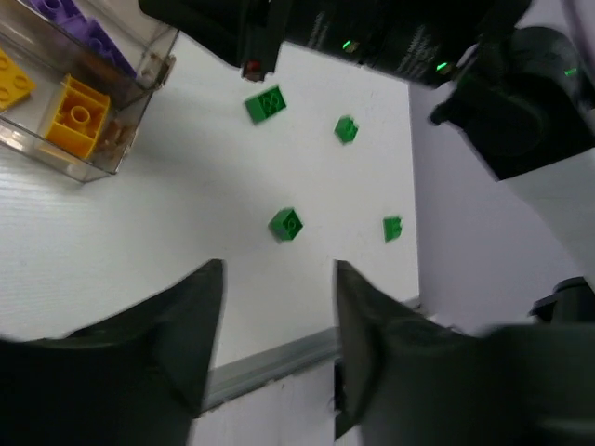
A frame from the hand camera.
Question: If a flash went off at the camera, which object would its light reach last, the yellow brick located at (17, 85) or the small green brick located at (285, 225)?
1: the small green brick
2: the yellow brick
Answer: 1

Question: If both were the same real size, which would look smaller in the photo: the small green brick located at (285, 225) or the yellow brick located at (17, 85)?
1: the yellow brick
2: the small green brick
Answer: 2

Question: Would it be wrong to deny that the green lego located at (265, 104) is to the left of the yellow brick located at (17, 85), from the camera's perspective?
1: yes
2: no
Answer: 2

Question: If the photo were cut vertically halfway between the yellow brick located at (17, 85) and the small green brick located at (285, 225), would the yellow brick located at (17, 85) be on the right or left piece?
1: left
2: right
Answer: 1

